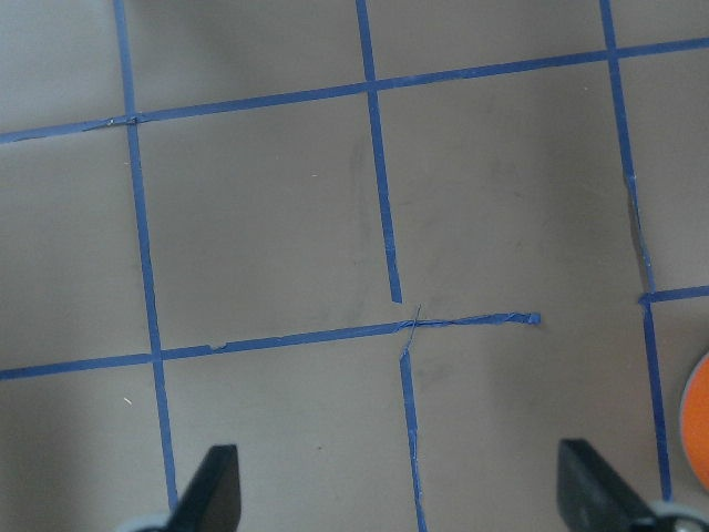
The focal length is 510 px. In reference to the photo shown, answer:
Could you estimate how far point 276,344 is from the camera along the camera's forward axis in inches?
19.98

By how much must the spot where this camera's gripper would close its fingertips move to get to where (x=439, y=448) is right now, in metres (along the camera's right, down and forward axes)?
(0.069, 0.118, 0.340)

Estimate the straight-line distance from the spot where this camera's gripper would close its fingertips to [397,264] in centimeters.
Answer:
34.9

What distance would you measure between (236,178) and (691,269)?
1.475 ft

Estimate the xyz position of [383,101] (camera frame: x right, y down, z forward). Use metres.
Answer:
(0.027, -0.163, 0.503)

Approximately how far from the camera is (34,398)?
51.7cm

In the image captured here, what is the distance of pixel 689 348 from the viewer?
49.1 cm

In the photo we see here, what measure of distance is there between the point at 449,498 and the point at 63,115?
1.770 feet

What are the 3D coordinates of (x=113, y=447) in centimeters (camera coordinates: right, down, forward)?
(-24.3, 18.0, 51.4)

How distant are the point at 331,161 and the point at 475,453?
1.043 feet

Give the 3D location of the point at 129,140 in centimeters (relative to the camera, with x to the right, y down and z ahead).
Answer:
(-22.7, -12.8, 51.4)

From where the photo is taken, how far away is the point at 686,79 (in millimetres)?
492

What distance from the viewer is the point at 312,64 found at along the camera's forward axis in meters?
0.506

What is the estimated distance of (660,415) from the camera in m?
0.492

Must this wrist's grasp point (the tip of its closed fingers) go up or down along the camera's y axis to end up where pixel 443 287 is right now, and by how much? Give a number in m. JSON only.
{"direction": "up", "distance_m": 0.039}

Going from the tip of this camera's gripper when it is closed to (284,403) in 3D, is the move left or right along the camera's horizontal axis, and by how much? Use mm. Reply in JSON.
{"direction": "left", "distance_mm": 83}

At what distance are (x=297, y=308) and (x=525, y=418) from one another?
0.246m

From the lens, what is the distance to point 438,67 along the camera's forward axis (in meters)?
0.501

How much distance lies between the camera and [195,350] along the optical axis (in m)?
0.511

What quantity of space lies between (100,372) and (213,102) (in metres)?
0.293

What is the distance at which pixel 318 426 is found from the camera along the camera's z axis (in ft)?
1.659

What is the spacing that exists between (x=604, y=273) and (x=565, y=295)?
0.043m
